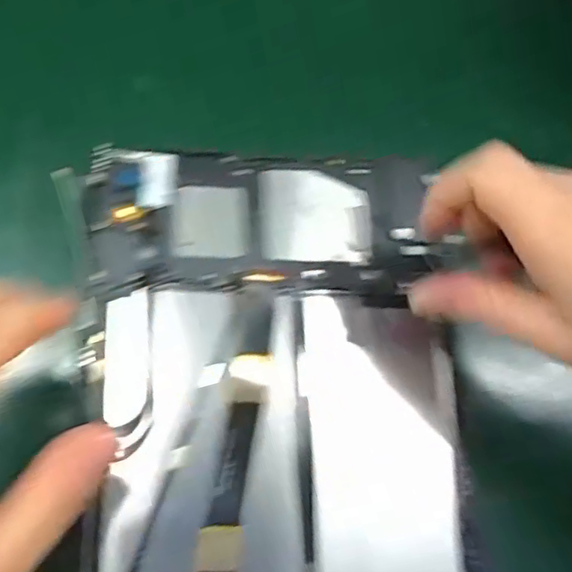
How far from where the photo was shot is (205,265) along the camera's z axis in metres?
0.24

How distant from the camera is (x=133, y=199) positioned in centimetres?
24.3

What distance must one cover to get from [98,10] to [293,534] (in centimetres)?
42.5

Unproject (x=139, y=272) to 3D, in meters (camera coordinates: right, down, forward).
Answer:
(-0.059, -0.006, 0.234)

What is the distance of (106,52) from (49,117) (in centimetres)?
7.2

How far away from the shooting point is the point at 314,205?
263 millimetres

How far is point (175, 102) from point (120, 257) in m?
0.33

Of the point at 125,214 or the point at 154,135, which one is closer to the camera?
the point at 125,214

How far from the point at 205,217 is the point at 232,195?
1.6cm

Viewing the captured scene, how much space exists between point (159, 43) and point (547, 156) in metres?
0.32

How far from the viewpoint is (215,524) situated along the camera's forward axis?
0.22 m

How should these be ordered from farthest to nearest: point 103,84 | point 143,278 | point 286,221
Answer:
point 103,84 > point 286,221 > point 143,278

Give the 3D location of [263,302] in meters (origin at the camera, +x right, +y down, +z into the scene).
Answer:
(-0.011, 0.006, 0.243)

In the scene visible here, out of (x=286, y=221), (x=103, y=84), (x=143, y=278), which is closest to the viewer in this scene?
(x=143, y=278)

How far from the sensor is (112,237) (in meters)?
0.24

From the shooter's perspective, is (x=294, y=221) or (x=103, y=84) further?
(x=103, y=84)

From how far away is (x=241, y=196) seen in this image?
0.26 meters

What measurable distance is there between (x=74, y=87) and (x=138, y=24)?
0.239 ft

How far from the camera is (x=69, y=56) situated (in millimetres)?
469

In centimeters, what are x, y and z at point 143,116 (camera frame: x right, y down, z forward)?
(-12.6, -14.9, 51.1)

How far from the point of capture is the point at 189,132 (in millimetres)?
532

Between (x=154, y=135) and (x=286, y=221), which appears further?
(x=154, y=135)

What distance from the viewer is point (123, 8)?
1.557ft
